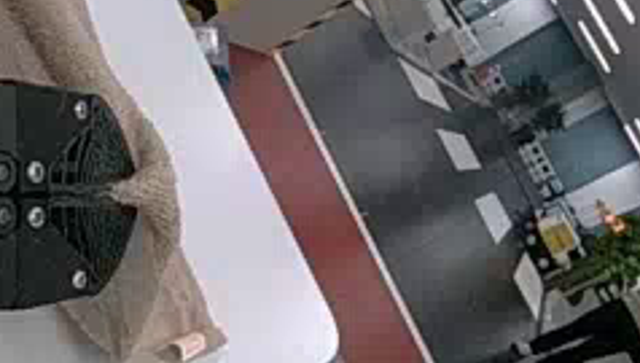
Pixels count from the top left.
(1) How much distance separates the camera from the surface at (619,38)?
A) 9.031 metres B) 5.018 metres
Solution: A
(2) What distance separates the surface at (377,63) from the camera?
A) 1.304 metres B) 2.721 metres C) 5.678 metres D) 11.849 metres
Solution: C
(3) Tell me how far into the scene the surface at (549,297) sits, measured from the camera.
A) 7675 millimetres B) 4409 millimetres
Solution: A
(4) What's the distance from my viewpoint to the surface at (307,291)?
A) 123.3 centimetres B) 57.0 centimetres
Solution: B
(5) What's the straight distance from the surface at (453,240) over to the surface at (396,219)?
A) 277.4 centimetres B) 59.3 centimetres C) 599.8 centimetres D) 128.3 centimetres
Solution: D
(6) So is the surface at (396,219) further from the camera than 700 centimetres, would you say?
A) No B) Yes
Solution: A
